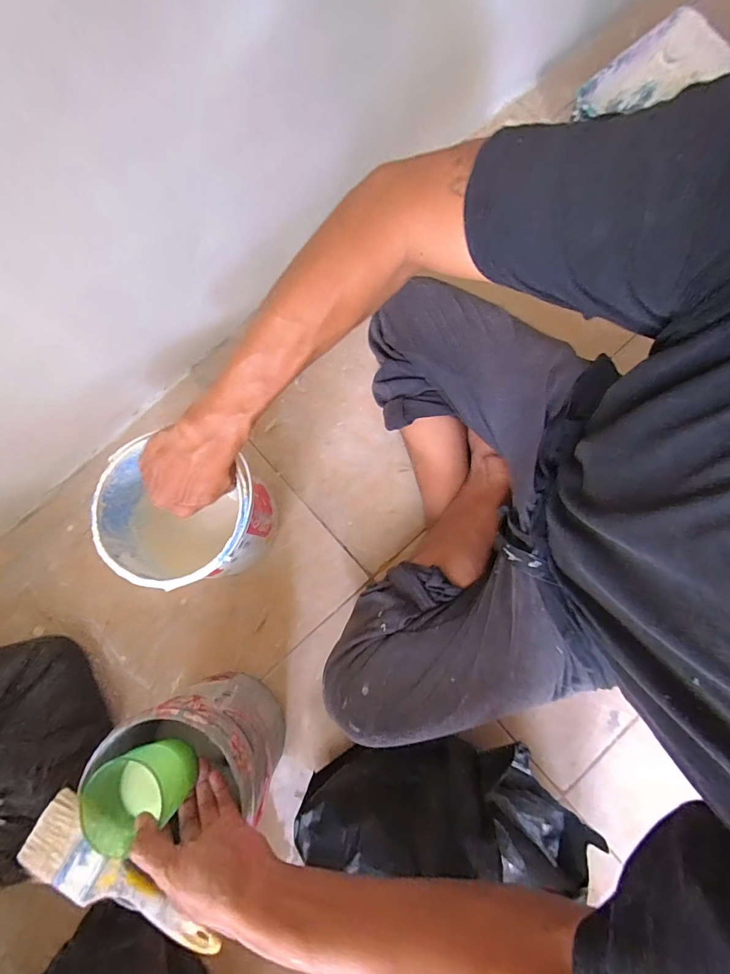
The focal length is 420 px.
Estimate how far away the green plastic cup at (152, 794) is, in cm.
40.1
